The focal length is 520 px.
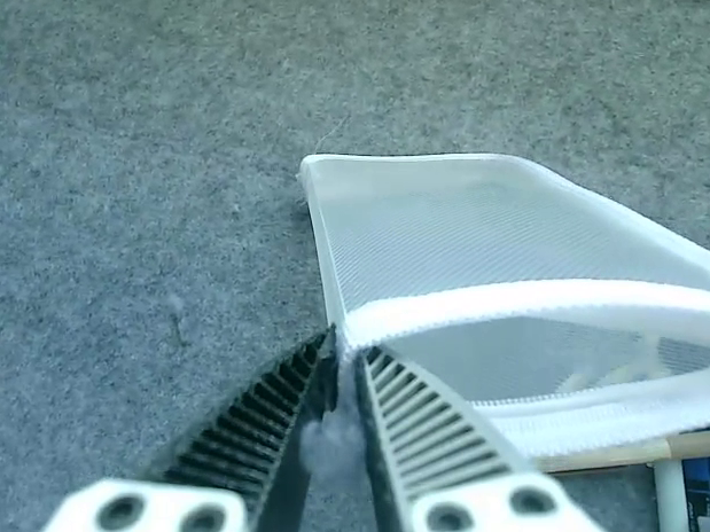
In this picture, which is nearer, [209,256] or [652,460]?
[652,460]

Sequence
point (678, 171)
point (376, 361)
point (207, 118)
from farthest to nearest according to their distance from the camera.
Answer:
point (207, 118)
point (678, 171)
point (376, 361)

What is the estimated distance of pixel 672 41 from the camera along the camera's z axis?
1.205 feet

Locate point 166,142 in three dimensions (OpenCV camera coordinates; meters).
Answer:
(-0.137, -0.090, 0.378)

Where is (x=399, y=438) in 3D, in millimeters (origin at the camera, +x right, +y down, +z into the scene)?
(8, 30, 91)

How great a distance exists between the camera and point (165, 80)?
0.400m

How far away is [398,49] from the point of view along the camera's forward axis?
389mm

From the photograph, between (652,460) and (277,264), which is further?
(277,264)

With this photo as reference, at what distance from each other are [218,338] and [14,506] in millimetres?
146

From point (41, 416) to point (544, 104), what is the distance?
0.379 meters

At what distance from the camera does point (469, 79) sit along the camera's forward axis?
37.2 centimetres

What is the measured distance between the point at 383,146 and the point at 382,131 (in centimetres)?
1.2

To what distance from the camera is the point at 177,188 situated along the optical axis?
0.363 m

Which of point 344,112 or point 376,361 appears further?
point 344,112

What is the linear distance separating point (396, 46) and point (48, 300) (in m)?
0.302

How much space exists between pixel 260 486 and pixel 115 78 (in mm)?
409

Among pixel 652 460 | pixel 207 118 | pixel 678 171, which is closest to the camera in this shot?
pixel 652 460

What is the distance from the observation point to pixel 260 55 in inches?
15.76

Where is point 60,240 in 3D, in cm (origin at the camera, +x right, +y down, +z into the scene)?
(-20.1, -1.8, 35.5)

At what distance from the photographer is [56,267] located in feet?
1.139

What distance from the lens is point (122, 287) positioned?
0.338m

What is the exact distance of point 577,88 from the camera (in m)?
0.360

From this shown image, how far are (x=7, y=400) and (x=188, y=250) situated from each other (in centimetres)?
14.0
